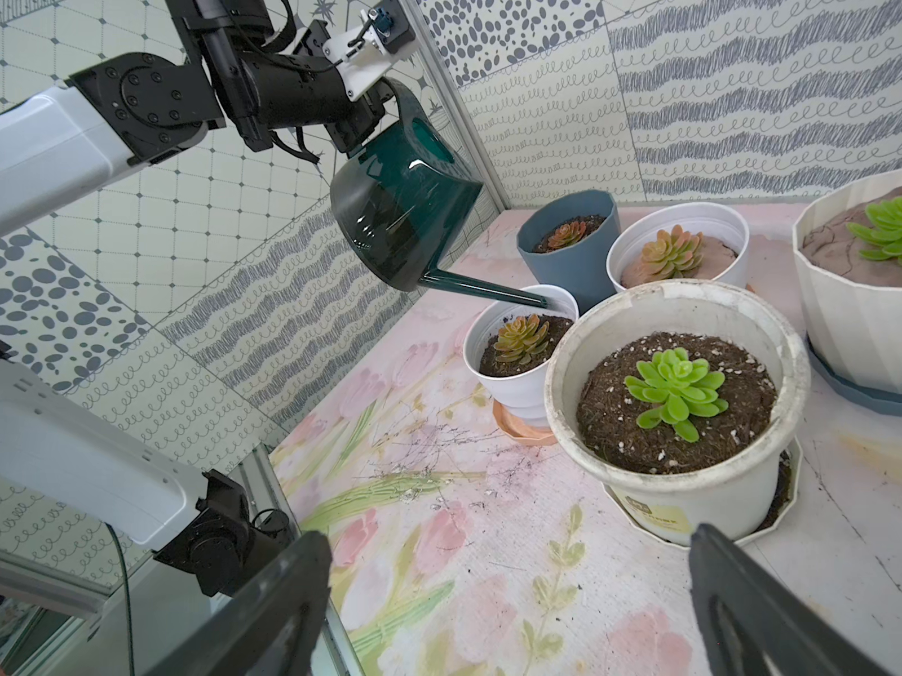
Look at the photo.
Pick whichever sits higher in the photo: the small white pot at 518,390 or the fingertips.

the small white pot at 518,390

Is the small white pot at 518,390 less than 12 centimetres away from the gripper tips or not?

no

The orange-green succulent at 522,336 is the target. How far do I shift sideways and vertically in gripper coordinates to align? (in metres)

right 0.017 metres, down 0.099 metres

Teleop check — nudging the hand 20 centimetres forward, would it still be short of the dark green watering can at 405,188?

yes

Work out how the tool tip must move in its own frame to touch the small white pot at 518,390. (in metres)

right 0.012 metres, down 0.126 metres, forward 0.244 metres

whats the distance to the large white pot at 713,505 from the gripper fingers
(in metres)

0.199 metres

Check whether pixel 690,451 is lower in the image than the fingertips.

no

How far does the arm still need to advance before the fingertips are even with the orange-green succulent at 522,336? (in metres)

0.300 metres

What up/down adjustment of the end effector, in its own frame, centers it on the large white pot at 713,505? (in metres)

down 0.109 metres

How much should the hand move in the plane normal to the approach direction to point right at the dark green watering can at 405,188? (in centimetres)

left 10.9 centimetres, up 3.3 centimetres

